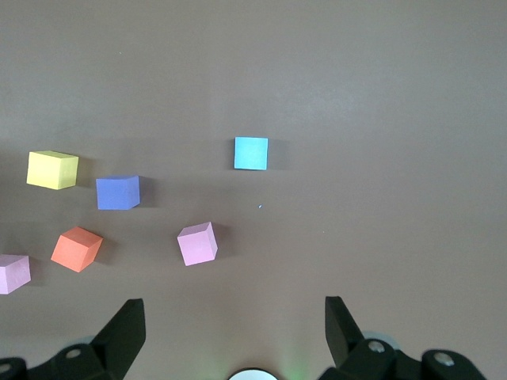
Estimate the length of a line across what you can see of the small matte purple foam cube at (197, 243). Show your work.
Physical size: about 7.6 cm
Opposite edges: (193, 226), (202, 262)
Size in the image = sqrt((202 - 193)^2 + (262 - 226)^2) = 37 px
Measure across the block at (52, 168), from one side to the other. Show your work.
Physical size: about 6.8 cm
Opposite edges: (50, 188), (54, 152)
Size in the image = sqrt((54 - 50)^2 + (188 - 152)^2) = 36 px
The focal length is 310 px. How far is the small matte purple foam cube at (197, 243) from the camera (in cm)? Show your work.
Depth = focal length * physical size / size in the image = 310 * 7.6 / 37 = 63.7 cm
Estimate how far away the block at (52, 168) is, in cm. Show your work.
Depth = focal length * physical size / size in the image = 310 * 6.8 / 36 = 58.6 cm
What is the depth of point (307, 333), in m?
0.698
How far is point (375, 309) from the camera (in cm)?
68.3
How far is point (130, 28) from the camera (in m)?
0.588
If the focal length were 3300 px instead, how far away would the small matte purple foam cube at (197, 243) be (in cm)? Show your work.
Depth = focal length * physical size / size in the image = 3300 * 7.6 / 37 = 677.8 cm
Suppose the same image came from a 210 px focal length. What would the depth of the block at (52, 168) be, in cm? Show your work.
Depth = focal length * physical size / size in the image = 210 * 6.8 / 36 = 39.7 cm
